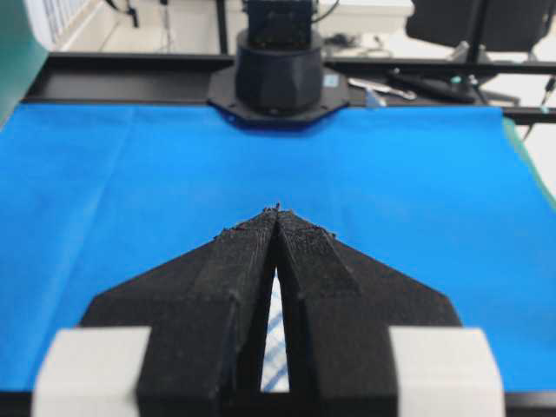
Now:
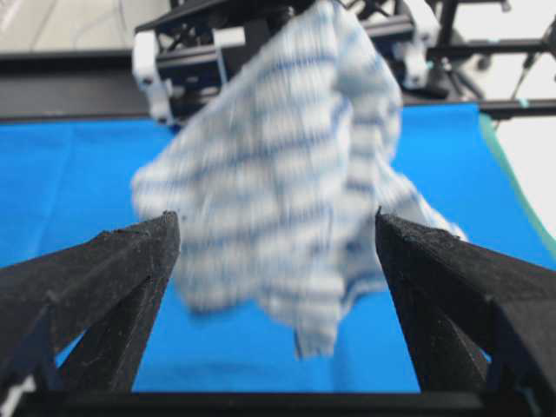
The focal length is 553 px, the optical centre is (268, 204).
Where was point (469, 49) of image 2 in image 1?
[495, 69]
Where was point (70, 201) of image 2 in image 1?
[132, 165]
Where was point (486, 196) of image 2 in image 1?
[506, 180]
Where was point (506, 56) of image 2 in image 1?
[530, 76]
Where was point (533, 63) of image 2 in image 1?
[555, 82]
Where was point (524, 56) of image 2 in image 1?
[547, 76]
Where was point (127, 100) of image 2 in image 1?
[182, 93]
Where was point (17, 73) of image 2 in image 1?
[85, 68]
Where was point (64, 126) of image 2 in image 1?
[127, 108]
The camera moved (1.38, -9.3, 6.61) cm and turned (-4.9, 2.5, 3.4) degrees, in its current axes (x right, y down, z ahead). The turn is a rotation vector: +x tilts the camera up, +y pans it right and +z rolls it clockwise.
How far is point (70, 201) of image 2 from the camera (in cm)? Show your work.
Match in image 1: (132, 165)
Lens distortion: small
With the camera's turn undone = (132, 165) rotated by (4.9, -2.5, -3.4) degrees = (101, 125)
Parallax in y = 125 - 201 = -76 px
Pixels from centre = 125 - 204 = -79 px
Depth = (focal length * move down - pixels from centre * move ahead) / parallax = (553 * (-9.3) - (-79) * 6.61) / (-76) = (-5142.9 - (-522.19)) / (-76) = -4620.71 / (-76) = 60.8 cm
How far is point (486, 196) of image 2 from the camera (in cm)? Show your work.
Match in image 1: (506, 180)
Lens distortion: small
With the camera's turn undone = (506, 180) rotated by (4.9, -2.5, -3.4) degrees = (477, 120)
Parallax in y = 120 - 196 = -76 px
Pixels from centre = 120 - 204 = -84 px
Depth = (focal length * move down - pixels from centre * move ahead) / parallax = (553 * (-9.3) - (-84) * 6.61) / (-76) = (-5142.9 - (-555.24)) / (-76) = -4587.66 / (-76) = 60.4 cm
